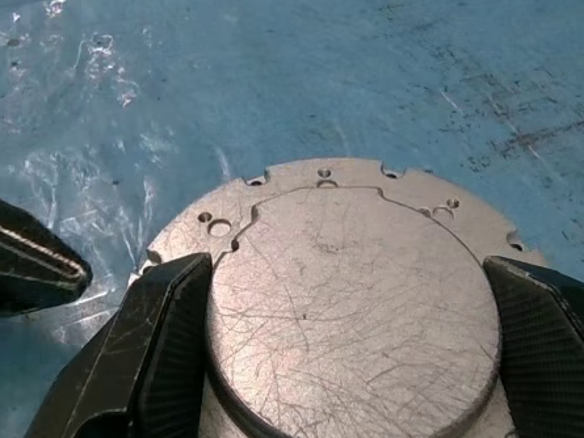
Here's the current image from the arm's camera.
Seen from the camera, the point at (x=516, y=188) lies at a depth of 185 millimeters.
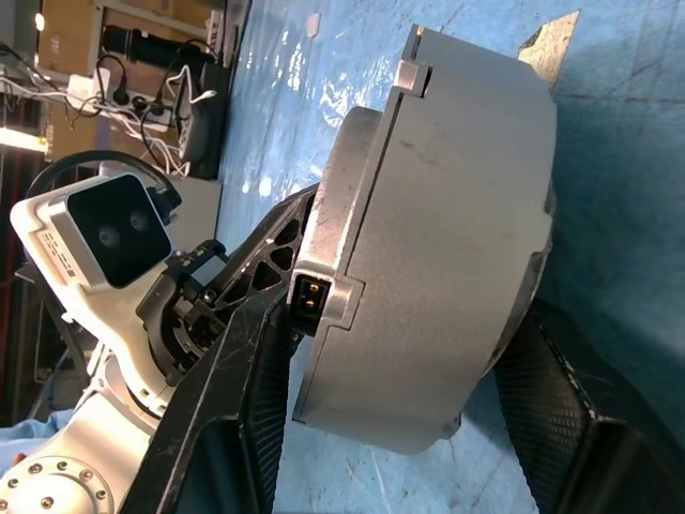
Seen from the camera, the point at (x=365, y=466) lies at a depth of 154 millimeters.
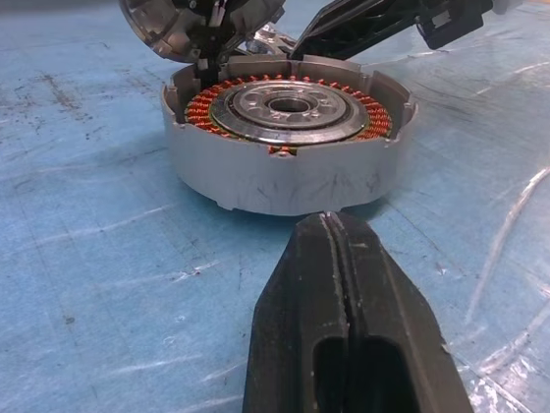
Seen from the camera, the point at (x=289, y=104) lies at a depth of 157 millimeters.
